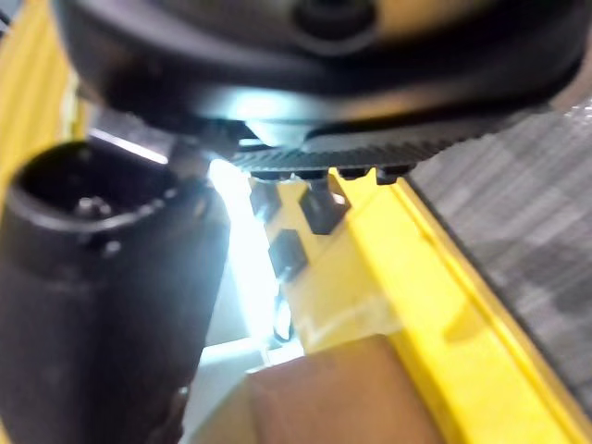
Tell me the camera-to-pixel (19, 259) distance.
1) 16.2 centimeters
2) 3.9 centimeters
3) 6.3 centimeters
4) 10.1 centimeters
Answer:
2)
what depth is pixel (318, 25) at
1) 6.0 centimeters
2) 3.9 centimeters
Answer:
2)
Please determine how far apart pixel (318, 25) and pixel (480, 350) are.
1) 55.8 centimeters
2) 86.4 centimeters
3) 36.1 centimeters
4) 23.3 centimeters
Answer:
1)
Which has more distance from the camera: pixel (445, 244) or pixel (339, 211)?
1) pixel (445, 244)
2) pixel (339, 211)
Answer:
2)
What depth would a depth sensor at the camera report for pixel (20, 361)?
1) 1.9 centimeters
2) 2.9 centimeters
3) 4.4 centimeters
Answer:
3)
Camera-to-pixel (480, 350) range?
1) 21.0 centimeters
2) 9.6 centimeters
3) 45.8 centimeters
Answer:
3)
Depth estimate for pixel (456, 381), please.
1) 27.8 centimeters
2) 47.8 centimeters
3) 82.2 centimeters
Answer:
2)
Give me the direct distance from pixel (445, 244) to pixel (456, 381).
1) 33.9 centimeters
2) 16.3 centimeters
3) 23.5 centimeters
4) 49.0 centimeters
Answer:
3)
